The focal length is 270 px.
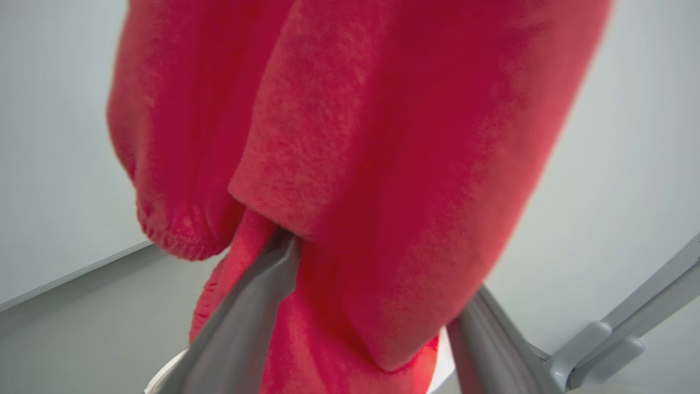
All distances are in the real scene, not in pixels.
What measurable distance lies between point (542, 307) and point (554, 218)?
0.728 ft

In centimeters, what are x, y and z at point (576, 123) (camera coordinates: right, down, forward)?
(40.5, -12.9, 46.6)

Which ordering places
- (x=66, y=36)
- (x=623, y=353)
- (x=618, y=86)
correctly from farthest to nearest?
(x=623, y=353)
(x=618, y=86)
(x=66, y=36)

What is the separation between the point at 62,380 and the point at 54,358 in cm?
5.1

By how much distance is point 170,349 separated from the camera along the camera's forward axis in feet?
1.738

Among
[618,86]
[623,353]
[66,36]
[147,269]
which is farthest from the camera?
[147,269]

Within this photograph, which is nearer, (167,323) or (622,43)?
(622,43)

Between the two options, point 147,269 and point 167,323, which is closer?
point 167,323

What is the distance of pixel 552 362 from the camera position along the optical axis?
0.605 m

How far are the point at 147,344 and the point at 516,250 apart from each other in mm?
802

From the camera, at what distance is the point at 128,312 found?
1.858ft

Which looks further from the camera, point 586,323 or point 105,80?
point 586,323

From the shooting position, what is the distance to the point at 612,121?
43.8 centimetres

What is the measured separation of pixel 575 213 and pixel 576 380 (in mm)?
403

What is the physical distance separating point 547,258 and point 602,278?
4.04 inches

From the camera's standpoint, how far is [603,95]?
43.4 cm

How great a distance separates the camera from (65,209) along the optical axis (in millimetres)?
469

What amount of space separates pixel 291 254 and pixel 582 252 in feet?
2.173

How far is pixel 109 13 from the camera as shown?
395 mm

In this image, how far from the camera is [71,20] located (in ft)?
1.221

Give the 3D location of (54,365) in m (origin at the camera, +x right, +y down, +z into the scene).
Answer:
(-0.542, 0.311, 0.455)

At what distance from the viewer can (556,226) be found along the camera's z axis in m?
0.535

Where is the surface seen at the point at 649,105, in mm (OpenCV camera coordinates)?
(484, -145, 406)
